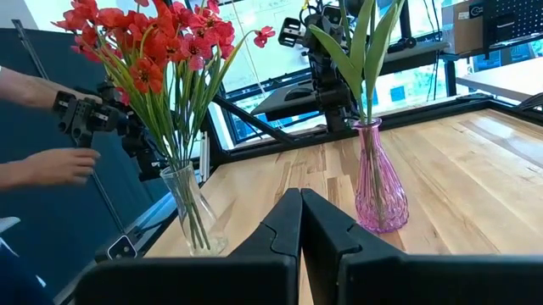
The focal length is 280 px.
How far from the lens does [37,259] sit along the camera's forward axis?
1899 millimetres

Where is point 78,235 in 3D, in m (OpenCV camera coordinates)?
(-1.576, 0.656, 2.189)

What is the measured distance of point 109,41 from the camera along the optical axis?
11.95 inches

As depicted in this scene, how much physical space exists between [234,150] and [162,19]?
0.609 metres

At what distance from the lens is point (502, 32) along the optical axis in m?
1.968

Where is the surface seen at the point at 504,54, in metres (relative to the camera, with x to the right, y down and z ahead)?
(1.728, -0.746, 2.059)

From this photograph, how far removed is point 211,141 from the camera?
828mm

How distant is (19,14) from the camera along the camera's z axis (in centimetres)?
195.8

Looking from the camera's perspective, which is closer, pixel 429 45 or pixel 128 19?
pixel 128 19

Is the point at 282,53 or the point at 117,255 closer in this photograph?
the point at 117,255

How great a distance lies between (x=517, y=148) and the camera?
18.32 inches

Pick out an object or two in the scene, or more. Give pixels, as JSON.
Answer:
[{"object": "pink ribbed glass vase", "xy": [379, 191]}]

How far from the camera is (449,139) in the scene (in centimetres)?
57.4

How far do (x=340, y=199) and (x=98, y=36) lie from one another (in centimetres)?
40.8

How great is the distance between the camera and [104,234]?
2.419m

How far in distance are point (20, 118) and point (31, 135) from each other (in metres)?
0.128

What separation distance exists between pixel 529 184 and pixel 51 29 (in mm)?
2863

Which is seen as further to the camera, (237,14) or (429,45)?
(237,14)
